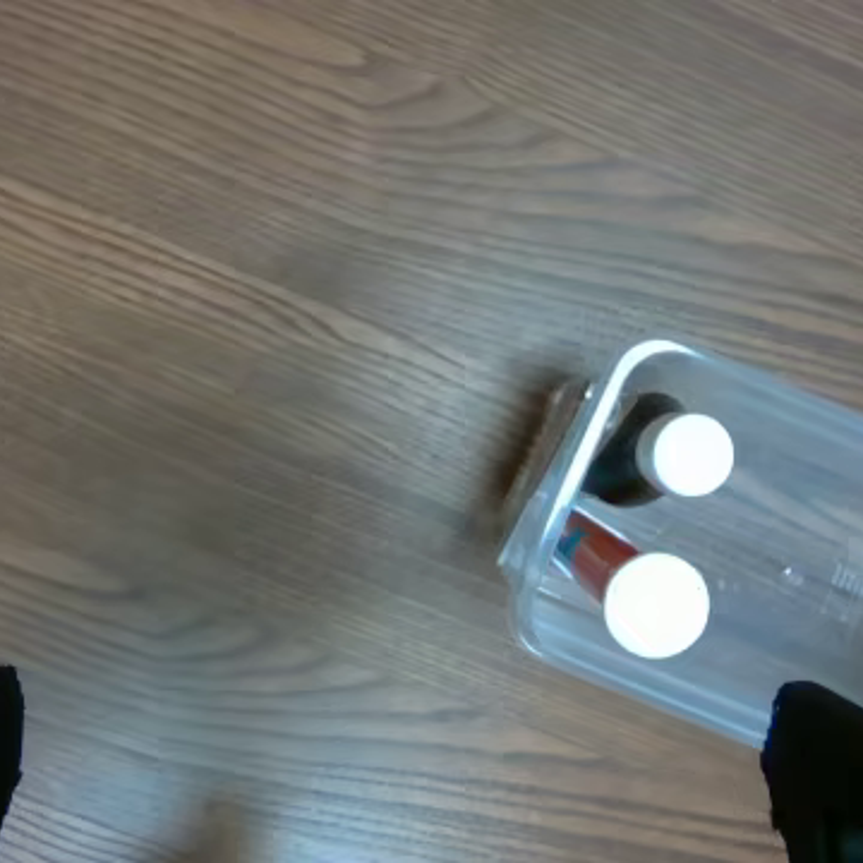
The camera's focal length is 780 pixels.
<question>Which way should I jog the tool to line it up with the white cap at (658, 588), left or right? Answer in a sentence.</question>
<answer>With the gripper as reference, the white cap at (658, 588) sits to the right.</answer>
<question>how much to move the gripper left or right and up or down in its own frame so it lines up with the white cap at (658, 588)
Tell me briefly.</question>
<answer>Shift 8.7 cm to the right and 8.4 cm down.</answer>
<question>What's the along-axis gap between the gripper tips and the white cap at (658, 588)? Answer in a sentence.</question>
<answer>Depth-wise, along the approach, the white cap at (658, 588) lies in front of the fingers by 13.5 cm.</answer>
